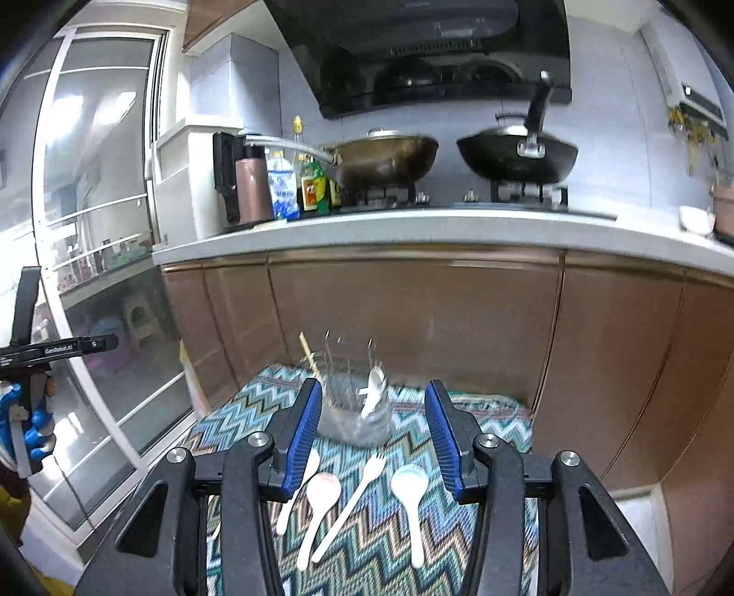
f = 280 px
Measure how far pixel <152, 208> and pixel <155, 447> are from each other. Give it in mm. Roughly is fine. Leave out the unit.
1044
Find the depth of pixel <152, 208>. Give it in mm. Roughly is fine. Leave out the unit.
836
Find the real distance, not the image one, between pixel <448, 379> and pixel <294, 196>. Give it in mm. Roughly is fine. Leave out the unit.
669
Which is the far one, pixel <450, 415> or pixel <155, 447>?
pixel <155, 447>
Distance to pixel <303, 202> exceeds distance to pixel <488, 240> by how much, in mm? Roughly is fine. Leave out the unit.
433
